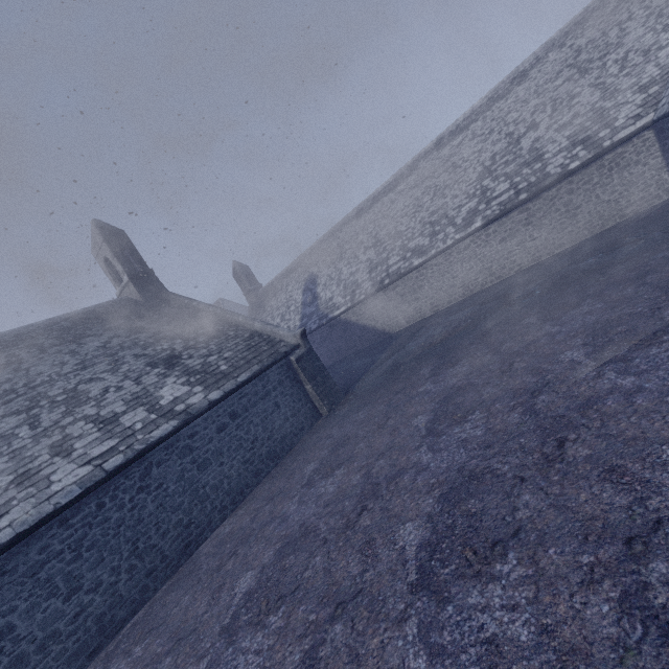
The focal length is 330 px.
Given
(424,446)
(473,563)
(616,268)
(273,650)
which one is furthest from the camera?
(616,268)

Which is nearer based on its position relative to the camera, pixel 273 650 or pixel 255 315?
pixel 273 650

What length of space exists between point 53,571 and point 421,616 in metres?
7.35

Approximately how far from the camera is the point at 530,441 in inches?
197

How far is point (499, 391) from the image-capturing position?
690cm

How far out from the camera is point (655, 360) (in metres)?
5.05

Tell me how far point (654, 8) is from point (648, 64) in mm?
2981

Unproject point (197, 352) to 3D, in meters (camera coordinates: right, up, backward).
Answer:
(-5.02, -0.67, -12.23)

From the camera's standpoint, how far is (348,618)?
4.04 metres

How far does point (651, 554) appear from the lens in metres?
2.88

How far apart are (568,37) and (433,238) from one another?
1150cm

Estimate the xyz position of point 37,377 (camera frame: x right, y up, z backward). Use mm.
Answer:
(-9162, -1336, -10305)

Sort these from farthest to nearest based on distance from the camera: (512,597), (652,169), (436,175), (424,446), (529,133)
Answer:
(436,175) → (529,133) → (652,169) → (424,446) → (512,597)

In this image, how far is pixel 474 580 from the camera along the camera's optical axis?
3.57m

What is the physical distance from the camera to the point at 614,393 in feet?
16.1

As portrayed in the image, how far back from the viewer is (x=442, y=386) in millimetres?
8859

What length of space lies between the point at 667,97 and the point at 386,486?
15.8 meters

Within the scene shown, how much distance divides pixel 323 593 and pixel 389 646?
4.72 feet

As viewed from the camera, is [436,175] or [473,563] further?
[436,175]

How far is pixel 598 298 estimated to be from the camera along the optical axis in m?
8.23

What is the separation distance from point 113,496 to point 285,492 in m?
3.94

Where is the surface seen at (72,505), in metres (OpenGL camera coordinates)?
(-5.59, -3.65, -7.14)

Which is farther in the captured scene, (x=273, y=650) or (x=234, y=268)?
(x=234, y=268)
